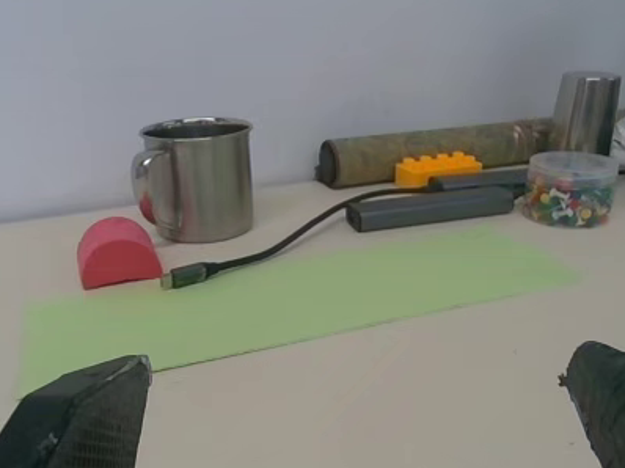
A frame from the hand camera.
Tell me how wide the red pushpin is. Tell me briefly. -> To fit around the red pushpin, the fingers should spread 4.7 centimetres.
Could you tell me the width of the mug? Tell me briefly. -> In reality, the mug is 8.4 centimetres wide.
